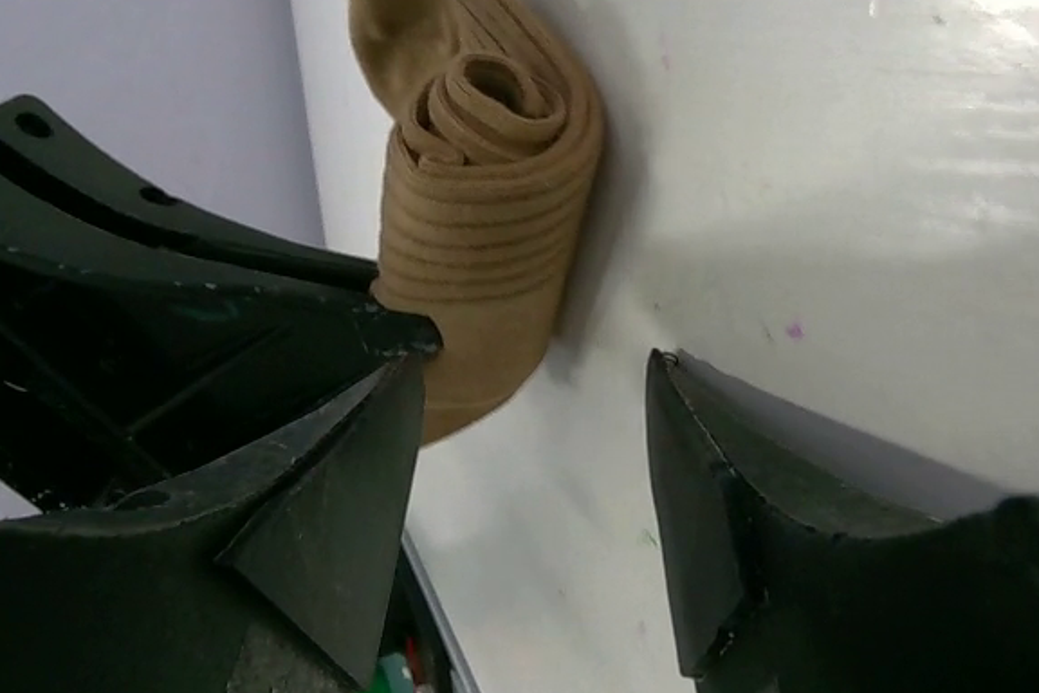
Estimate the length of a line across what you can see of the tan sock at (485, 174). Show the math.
Physical size ≈ 4.8 cm
Edges: (384, 184), (596, 164)
Size in pixels = √((596 - 384)² + (184 - 164)²) = 213 px
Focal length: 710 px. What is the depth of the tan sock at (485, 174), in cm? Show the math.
Distance = focal length · physical size / size in pixels = 710 · 4.8 / 213 = 16.0 cm
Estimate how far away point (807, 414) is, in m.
0.113
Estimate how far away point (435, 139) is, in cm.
15.3
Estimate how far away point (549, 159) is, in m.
0.149
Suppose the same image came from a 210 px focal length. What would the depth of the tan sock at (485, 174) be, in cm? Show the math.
Distance = focal length · physical size / size in pixels = 210 · 4.8 / 213 = 4.7 cm
